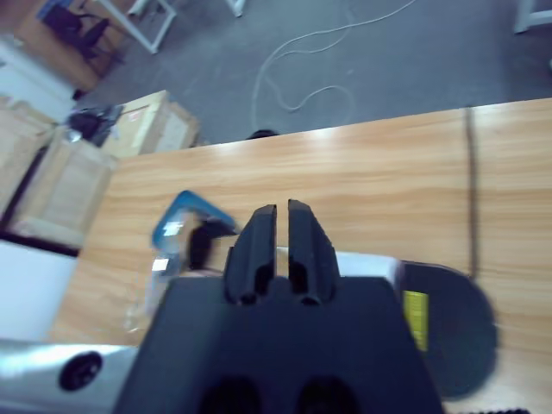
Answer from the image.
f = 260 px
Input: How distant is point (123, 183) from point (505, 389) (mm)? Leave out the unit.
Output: 1003
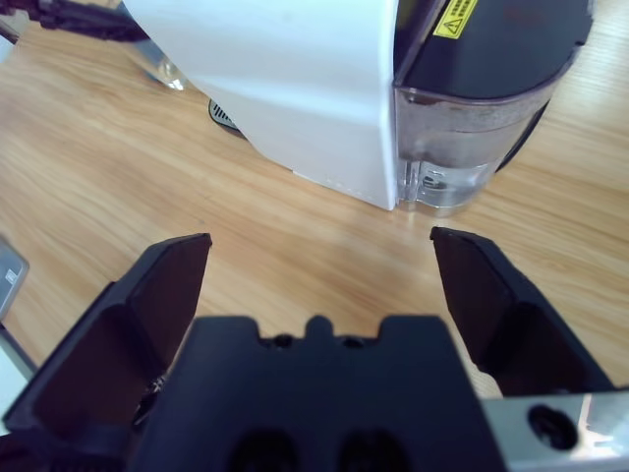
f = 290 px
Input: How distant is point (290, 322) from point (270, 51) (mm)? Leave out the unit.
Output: 232
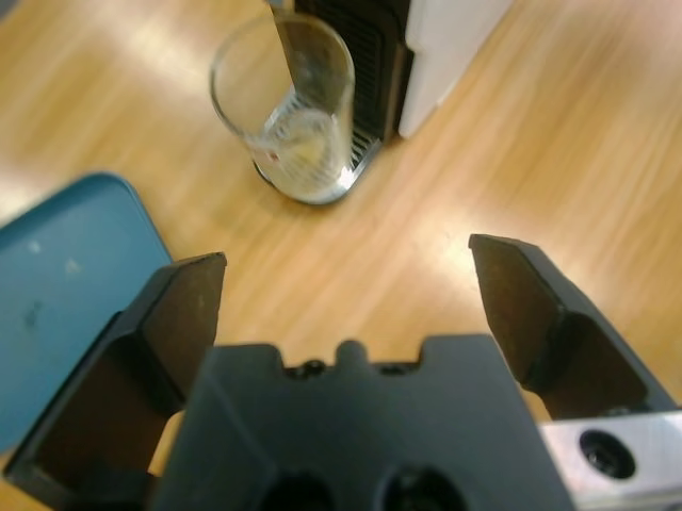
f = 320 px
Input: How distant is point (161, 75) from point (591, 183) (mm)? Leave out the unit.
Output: 379
